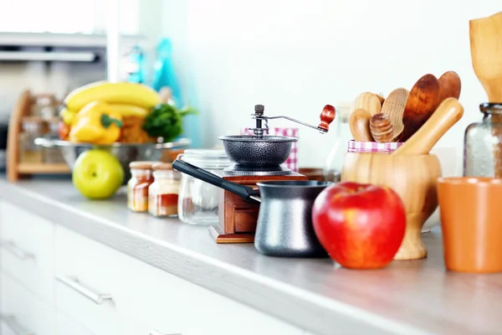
Operator: Please estimate the real-world length of the wooden utensil holder at pixel (x=406, y=185), taking its longest visible dimension. Answer in metres.
Robot: 0.14 m
Operator: Planning a pinch grasp on the manual coffee grinder: how wide is it? Answer in metres.
Robot: 0.13 m
Operator: Between the banana bunch at pixel (x=112, y=100) and the fruit bowl at pixel (x=115, y=149), which object is physically bigger?
Robot: the fruit bowl
